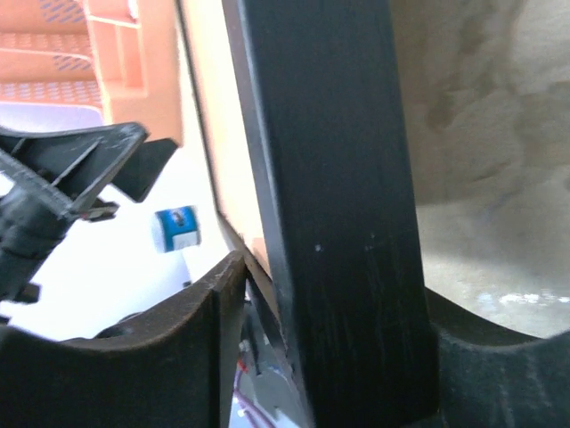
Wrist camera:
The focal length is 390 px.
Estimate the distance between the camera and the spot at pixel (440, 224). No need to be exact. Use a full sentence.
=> From the viewpoint of this photo, the spot at pixel (440, 224) is 16 cm away.
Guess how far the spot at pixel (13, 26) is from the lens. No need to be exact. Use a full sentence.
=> From where the picture was taken, the spot at pixel (13, 26) is about 66 cm away.
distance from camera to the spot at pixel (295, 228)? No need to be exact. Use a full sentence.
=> The estimated depth of the spot at pixel (295, 228) from the camera is 7 cm.
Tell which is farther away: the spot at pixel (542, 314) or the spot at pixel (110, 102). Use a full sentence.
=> Checking the spot at pixel (542, 314) against the spot at pixel (110, 102), the farther from the camera turns out to be the spot at pixel (110, 102).
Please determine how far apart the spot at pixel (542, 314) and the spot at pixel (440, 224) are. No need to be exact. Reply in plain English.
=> Straight-line distance, the spot at pixel (542, 314) to the spot at pixel (440, 224): 5 cm.
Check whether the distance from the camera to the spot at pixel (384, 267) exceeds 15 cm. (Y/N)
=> N
